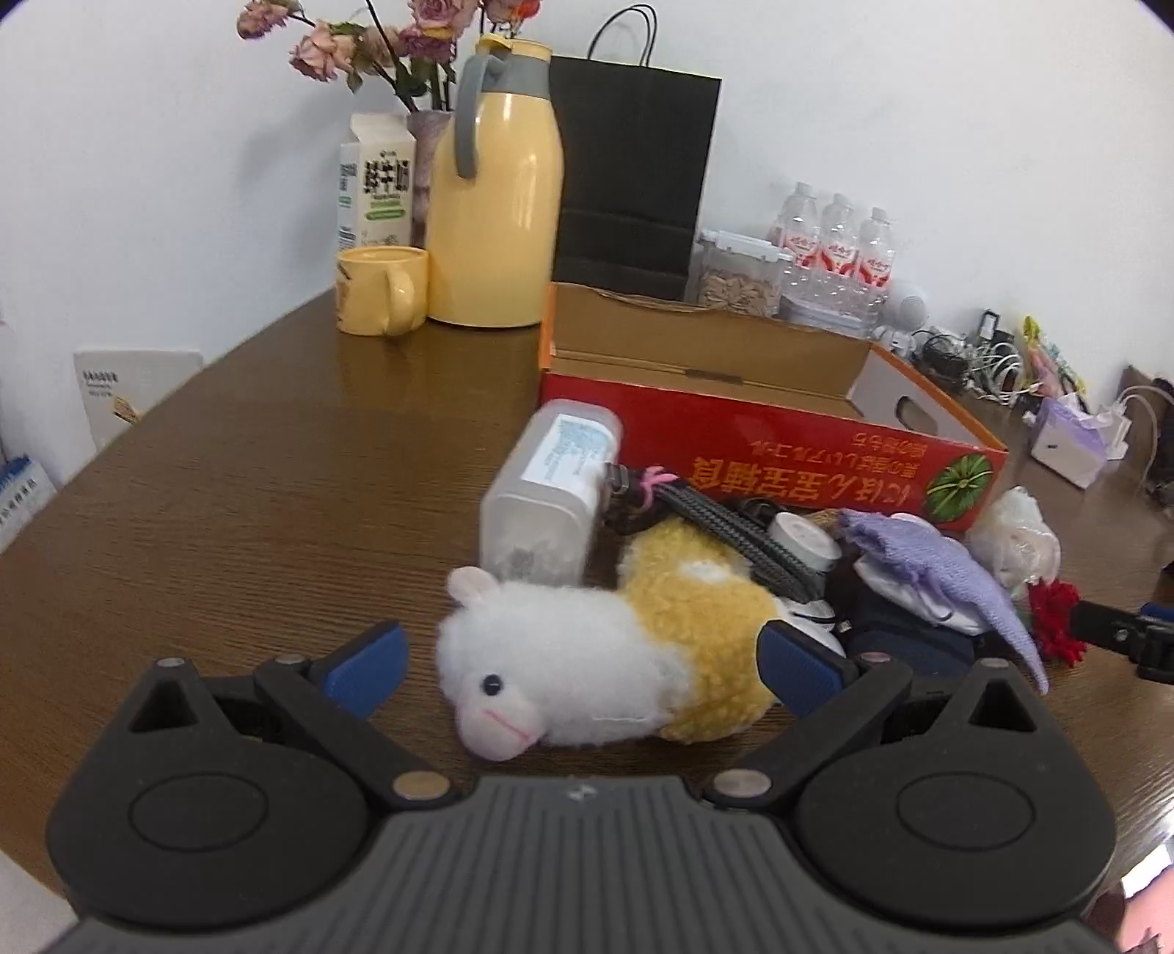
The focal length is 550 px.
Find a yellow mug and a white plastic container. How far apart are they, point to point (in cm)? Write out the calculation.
Yellow mug: pixel (378, 290), depth: about 46.8 cm
White plastic container: pixel (551, 507), depth: about 19.8 cm
Gap across the image: about 26.5 cm
Depth gap = 46.8 - 19.8 = 27.0 cm
Distance = sqrt(gap across the image^2 + depth gap^2) = sqrt(26.5^2 + 27.0^2) = 37.8 cm
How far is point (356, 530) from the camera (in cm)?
26.1
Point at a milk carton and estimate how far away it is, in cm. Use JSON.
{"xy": [375, 188], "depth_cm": 53.0}
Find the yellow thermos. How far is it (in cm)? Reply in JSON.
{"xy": [496, 199], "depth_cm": 47.6}
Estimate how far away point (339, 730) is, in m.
0.07
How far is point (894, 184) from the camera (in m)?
0.65
